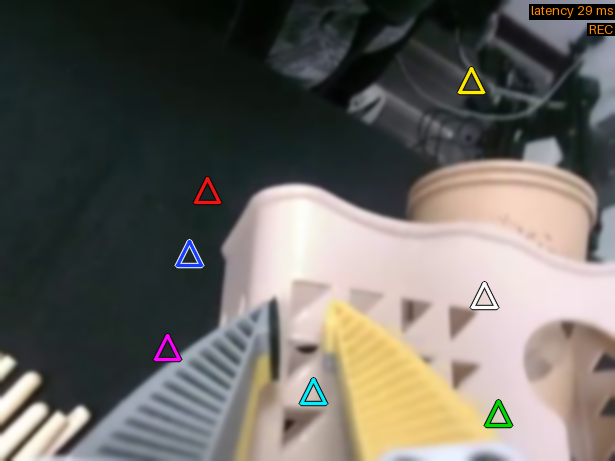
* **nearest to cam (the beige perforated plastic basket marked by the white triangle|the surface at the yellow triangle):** The beige perforated plastic basket marked by the white triangle.
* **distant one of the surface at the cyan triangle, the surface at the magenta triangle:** The surface at the magenta triangle.
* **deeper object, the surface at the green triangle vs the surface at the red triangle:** The surface at the red triangle.
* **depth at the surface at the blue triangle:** 7 inches.
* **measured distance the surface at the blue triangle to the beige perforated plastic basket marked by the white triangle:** 4 inches.
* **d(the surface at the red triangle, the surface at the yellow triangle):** 54 inches.
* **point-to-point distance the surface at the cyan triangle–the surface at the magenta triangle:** 3 inches.
